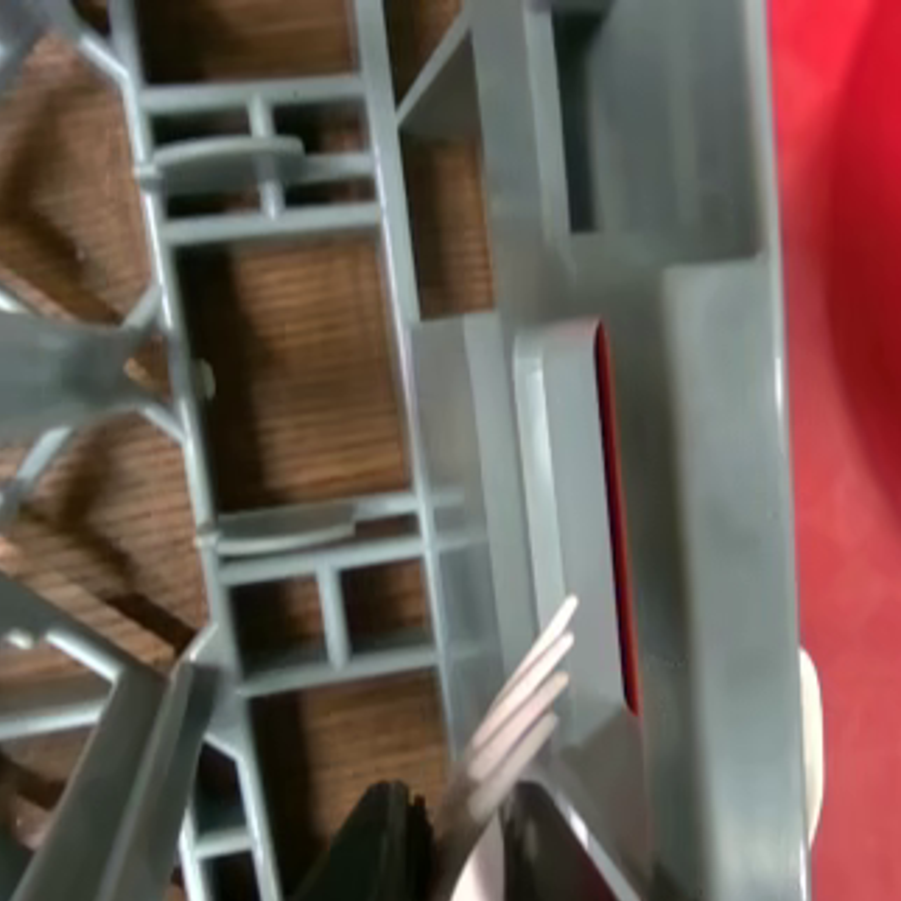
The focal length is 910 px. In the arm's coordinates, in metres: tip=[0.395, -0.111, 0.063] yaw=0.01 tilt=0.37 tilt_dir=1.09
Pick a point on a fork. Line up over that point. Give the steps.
Fork: at (507, 734)
Where the gripper would land: (457, 827)
Gap right in the image ≈ 0.006 m
Gap up in the image ≈ 0.008 m
Image right, in the arm's axes = (cos(yaw), sin(yaw)) = (cos(0.01), sin(0.01)) = (1.000, 0.010)
Image up, in the arm's axes = (-sin(yaw), cos(yaw)) = (-0.010, 1.000)
Move = gap right × image right + gap up × image up = 0.006 × (1.000, 0.010) + 0.008 × (-0.010, 1.000) = (0.006, 0.008) m
Target = tip + move = (0.395, -0.111) + (0.006, 0.008) = (0.401, -0.103) m
Length of the move = √(0.006² + 0.008²) = 0.010 m
Lined up already (within 0.02 m)? 0.010 < 0.02, so yes
